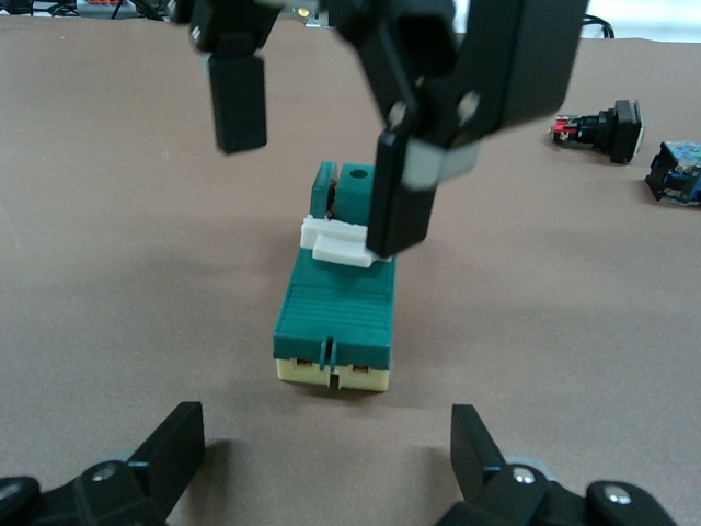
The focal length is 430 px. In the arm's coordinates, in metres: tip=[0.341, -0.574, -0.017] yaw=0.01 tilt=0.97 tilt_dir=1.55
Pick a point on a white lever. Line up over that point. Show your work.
White lever: at (341, 242)
Going straight down, the gripper lands at: (327, 428)
Offset right in the image ≈ 0.004 m
Offset up in the image ≈ 0.048 m
Image right, in the arm's axes = (cos(yaw), sin(yaw)) = (cos(0.01), sin(0.01)) = (1.000, 0.010)
Image up, in the arm's axes = (-sin(yaw), cos(yaw)) = (-0.010, 1.000)
Move = offset right × image right + offset up × image up = 0.004 × (1.000, 0.010) + 0.048 × (-0.010, 1.000) = (0.004, 0.048) m
New position = tip + move = (0.341, -0.574) + (0.004, 0.048) = (0.345, -0.526) m
Length of the move = √(0.004² + 0.048²) = 0.048 m
Lined up before moving (within 0.02 m)? 0.048 ≥ 0.02, so no
